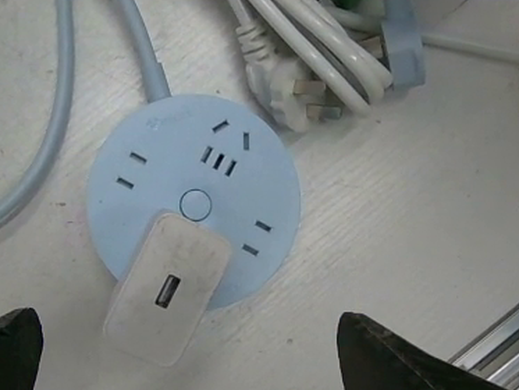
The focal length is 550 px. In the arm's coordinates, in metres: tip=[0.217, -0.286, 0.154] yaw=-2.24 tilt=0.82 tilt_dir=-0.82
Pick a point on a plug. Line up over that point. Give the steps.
Plug: pixel (159, 302)
Spot straight below the gripper: (170, 297)
Gap right in the picture ≈ -0.005 m
Gap up in the picture ≈ -0.002 m
Picture right, in the arm's axes = (cos(yaw), sin(yaw)) = (cos(-2.24), sin(-2.24)) = (-0.620, -0.784)
Picture up, in the arm's axes = (-sin(yaw), cos(yaw)) = (0.784, -0.620)
Move = gap right × picture right + gap up × picture up = -0.005 × (-0.620, -0.784) + (-0.002) × (0.784, -0.620) = (0.002, 0.005) m
Target = tip + move = (0.217, -0.286) + (0.002, 0.005) = (0.219, -0.281) m
Length of the move = √(0.002² + 0.005²) = 0.005 m
Already lined up (within 0.02 m)? 0.005 < 0.02, so yes
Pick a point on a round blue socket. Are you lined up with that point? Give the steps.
Round blue socket: pixel (196, 156)
Spot straight below the gripper: (170, 297)
Gap right in the picture ≈ 0.016 m
Gap up in the picture ≈ 0.057 m
Picture right, in the arm's axes = (cos(yaw), sin(yaw)) = (cos(-2.24), sin(-2.24)) = (-0.620, -0.784)
Picture up, in the arm's axes = (-sin(yaw), cos(yaw)) = (0.784, -0.620)
Move = gap right × picture right + gap up × picture up = 0.016 × (-0.620, -0.784) + 0.057 × (0.784, -0.620) = (0.035, -0.048) m
Target = tip + move = (0.217, -0.286) + (0.035, -0.048) = (0.252, -0.334) m
Length of the move = √(0.035² + (-0.048)²) = 0.059 m
Lined up (within 0.02 m)? 0.059 ≥ 0.02, so no
